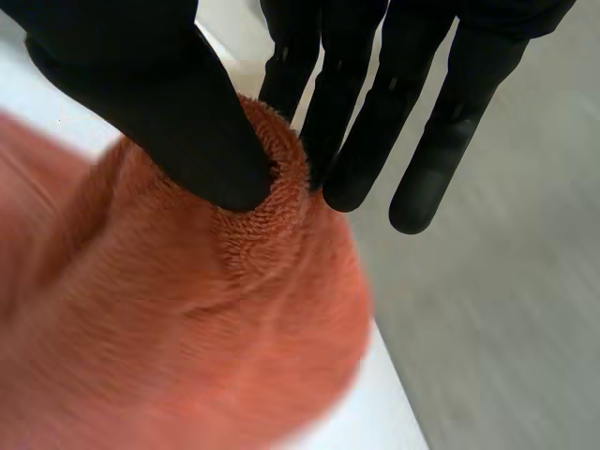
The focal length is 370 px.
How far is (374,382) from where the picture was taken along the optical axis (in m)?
0.541

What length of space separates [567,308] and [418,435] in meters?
0.305

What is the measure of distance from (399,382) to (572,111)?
1.808ft

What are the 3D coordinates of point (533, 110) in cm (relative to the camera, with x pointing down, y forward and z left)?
(-19.8, 65.0, -42.1)

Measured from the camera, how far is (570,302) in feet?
1.830

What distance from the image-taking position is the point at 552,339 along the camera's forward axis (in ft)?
1.829

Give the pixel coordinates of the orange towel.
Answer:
(284, 208)

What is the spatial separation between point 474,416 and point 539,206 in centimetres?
35.8

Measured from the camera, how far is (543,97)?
2.125 ft

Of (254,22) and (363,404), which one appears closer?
(363,404)

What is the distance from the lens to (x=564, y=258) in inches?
22.65

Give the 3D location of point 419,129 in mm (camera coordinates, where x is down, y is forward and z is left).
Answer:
(-187, 749, -250)

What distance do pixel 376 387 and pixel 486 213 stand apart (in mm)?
355

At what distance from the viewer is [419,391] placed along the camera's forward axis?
24.85 inches

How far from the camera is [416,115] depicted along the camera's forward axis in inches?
29.88

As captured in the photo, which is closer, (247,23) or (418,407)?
(418,407)

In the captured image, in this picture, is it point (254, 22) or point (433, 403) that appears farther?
point (254, 22)

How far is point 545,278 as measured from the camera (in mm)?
581
